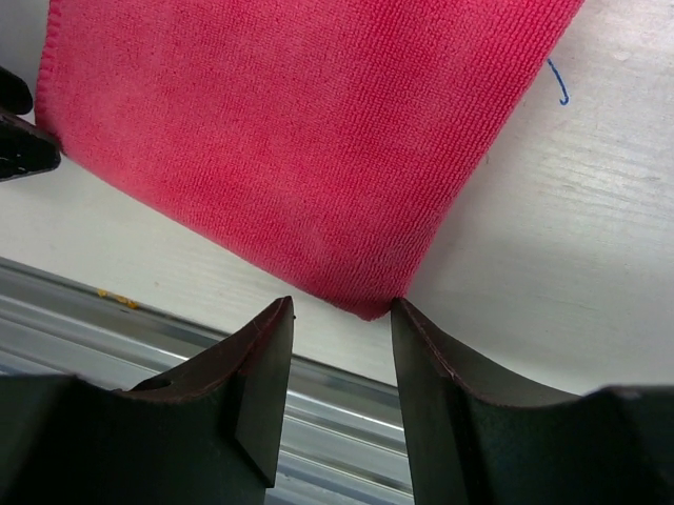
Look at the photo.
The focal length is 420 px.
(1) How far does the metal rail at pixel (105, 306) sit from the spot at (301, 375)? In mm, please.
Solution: approx. 109 mm
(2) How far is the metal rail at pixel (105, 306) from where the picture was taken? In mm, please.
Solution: approx. 214 mm
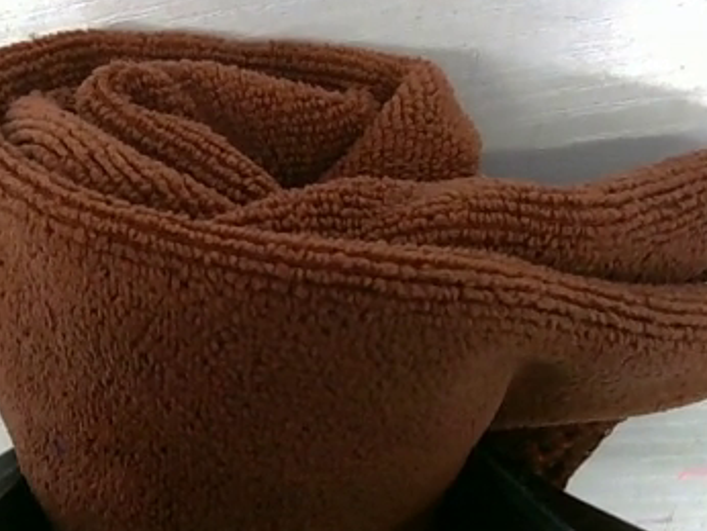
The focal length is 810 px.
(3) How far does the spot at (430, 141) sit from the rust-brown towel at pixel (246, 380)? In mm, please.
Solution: approx. 46 mm
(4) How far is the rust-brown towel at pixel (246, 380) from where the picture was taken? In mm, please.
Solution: approx. 94 mm
